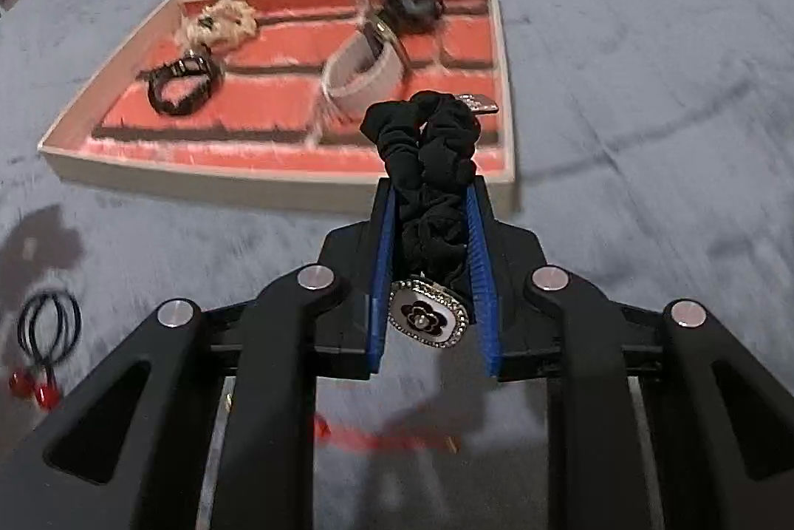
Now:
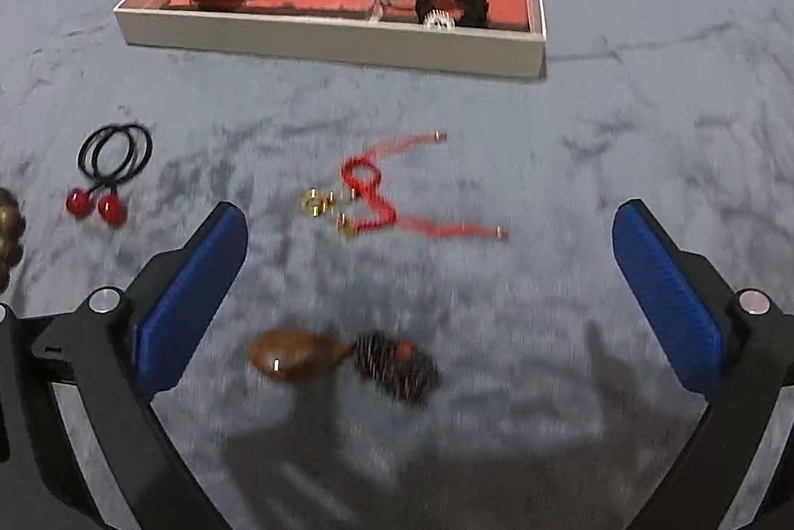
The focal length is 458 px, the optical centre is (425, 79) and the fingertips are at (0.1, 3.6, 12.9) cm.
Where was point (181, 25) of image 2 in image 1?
[102, 168]
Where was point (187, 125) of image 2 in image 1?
[113, 295]
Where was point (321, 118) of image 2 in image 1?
[246, 293]
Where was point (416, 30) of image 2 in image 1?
[345, 179]
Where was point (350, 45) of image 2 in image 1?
[274, 195]
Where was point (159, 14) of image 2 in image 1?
[78, 157]
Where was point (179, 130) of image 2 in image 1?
[105, 301]
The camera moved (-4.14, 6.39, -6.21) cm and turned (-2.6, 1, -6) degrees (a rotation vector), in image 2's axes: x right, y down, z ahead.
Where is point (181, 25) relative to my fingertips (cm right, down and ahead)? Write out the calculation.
Same point in image 1: (102, 168)
Lens distortion: too large to triangulate
Estimated depth ≈ 29.8 cm
Right of the camera ≈ -17.8 cm
Down from the camera ≈ -3.9 cm
Offset = (right, down, depth) - fingertips = (-17.8, -3.9, 29.8) - (0.1, 3.6, 12.9) = (-17.9, -7.5, 16.9) cm
Would closing now pinch that exact spot? no
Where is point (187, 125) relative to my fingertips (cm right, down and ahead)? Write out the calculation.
Same point in image 1: (113, 295)
Lens distortion: too large to triangulate
Estimated depth ≈ 25.0 cm
Right of the camera ≈ -14.4 cm
Down from the camera ≈ 2.8 cm
Offset = (right, down, depth) - fingertips = (-14.4, 2.8, 25.0) - (0.1, 3.6, 12.9) = (-14.5, -0.8, 12.1) cm
Would closing now pinch that exact spot? no
